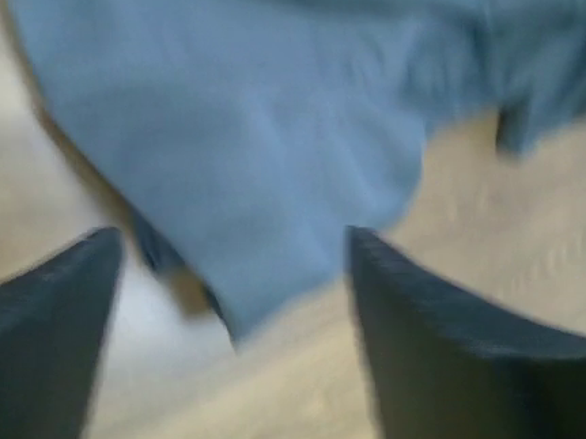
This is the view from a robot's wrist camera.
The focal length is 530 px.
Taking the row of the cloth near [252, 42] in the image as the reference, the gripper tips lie below it.
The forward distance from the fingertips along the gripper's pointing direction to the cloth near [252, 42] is 0.126 metres.
